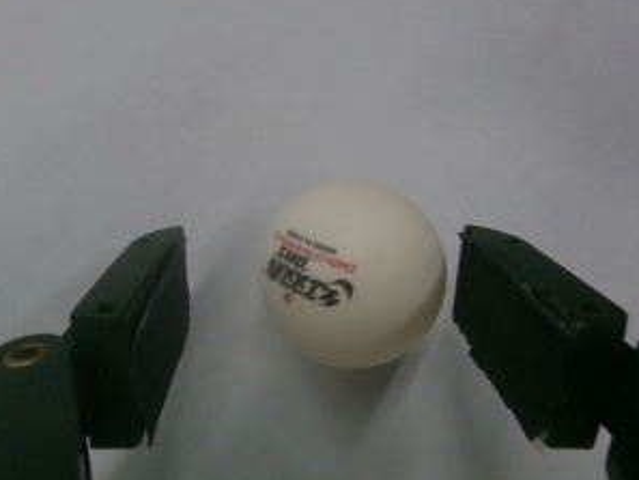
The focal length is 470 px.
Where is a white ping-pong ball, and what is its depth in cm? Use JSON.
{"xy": [356, 274], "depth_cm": 8.4}
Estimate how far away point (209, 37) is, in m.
0.173
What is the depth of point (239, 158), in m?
0.143
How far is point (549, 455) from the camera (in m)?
0.106
